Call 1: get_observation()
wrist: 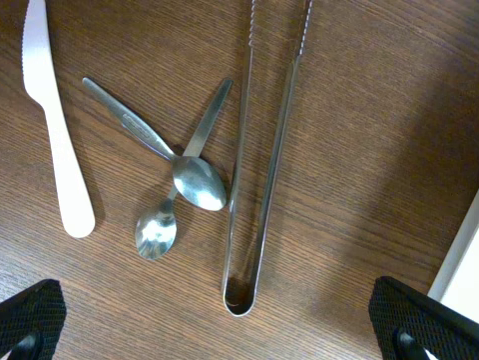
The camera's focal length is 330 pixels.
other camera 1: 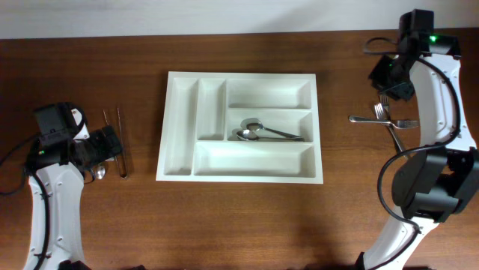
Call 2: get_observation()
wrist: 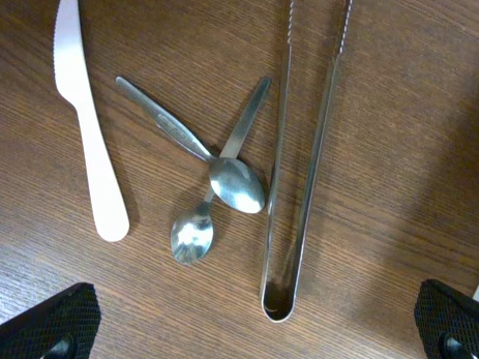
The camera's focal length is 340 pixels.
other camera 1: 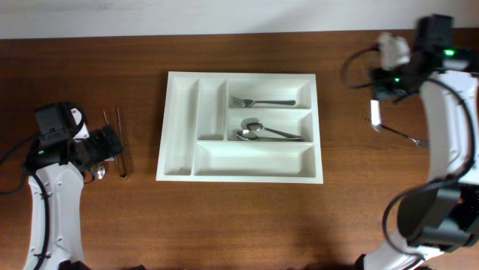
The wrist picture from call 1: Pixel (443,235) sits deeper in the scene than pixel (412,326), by 168 mm.
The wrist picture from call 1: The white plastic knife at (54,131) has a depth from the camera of 218 mm.
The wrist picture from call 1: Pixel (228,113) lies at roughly 233 mm from the camera.
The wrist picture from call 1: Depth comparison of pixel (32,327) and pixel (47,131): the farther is pixel (47,131).
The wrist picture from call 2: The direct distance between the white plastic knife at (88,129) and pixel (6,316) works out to 137 mm.
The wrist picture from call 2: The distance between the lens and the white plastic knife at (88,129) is 233 mm.
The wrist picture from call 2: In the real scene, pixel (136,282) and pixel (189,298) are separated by 38 mm, point to point.
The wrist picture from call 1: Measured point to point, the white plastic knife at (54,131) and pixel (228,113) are 123 mm apart.
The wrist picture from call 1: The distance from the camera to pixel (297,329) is 233 mm.
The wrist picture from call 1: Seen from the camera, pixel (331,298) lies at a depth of 236 mm.
